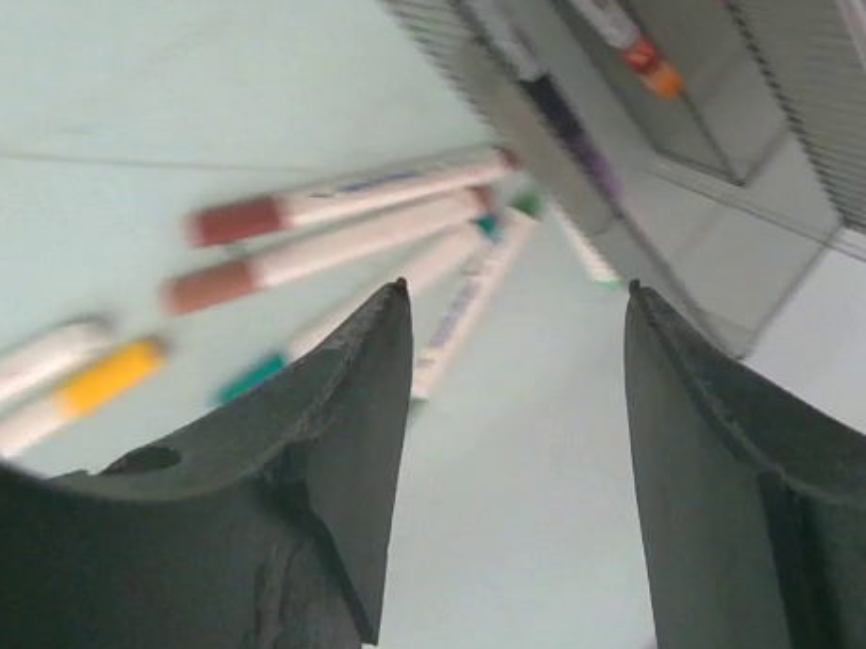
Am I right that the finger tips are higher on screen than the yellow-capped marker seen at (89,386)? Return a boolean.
True.
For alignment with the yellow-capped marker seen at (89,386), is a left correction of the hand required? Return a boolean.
true
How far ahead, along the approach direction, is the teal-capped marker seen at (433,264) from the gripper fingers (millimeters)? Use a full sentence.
The approach-axis offset between the TCP and the teal-capped marker seen at (433,264) is 101 millimeters.
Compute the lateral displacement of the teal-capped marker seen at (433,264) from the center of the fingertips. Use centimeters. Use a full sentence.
With respect to the gripper tips, the lateral displacement of the teal-capped marker seen at (433,264) is 3.4 centimeters to the left.
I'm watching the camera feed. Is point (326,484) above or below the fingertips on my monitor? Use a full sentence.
Point (326,484) appears below the fingertips in the picture.
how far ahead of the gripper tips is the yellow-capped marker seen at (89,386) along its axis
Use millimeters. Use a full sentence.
Looking down the gripper's axis, the fingertips are behind the yellow-capped marker seen at (89,386) by 38 millimeters.
